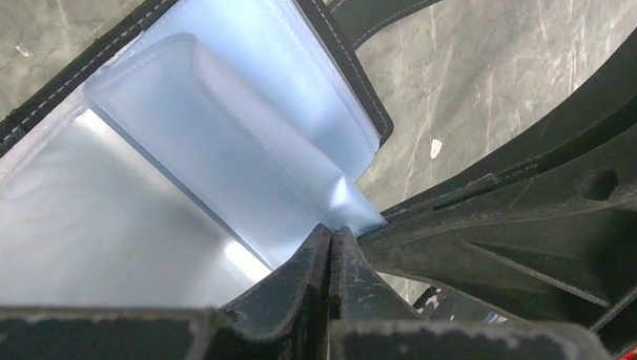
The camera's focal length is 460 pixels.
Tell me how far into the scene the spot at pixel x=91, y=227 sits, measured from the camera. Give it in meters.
around 0.142 meters
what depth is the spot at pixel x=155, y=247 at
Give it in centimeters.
around 15.4 centimeters
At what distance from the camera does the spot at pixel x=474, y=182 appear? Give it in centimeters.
around 13.6 centimeters
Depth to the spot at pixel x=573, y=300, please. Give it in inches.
around 5.6 inches
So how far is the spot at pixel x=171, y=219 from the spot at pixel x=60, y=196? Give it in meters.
around 0.033 meters
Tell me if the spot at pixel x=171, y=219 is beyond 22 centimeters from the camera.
no
